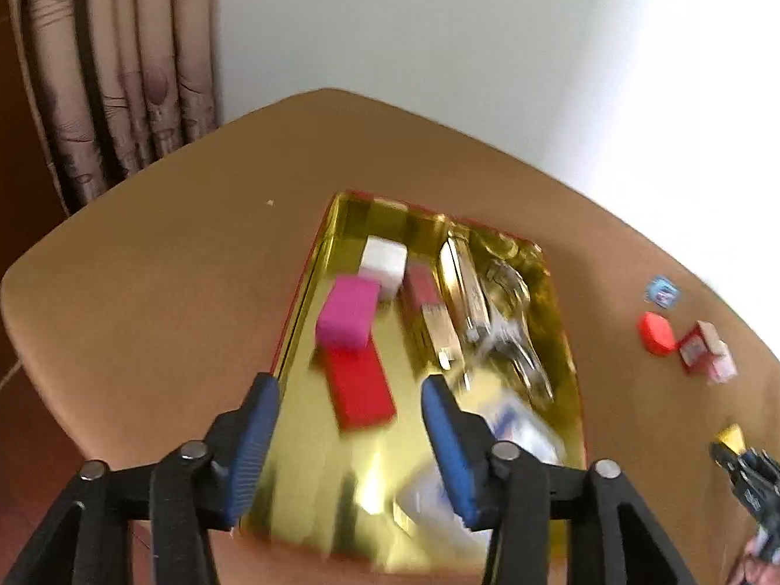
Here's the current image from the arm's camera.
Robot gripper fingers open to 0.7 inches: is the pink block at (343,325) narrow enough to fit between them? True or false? False.
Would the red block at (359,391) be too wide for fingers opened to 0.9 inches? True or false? True.
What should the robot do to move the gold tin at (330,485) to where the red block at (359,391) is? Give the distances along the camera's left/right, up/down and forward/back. Right 0.7 inches, up 2.2 inches, forward 0.8 inches.
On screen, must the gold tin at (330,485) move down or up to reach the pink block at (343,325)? Up.
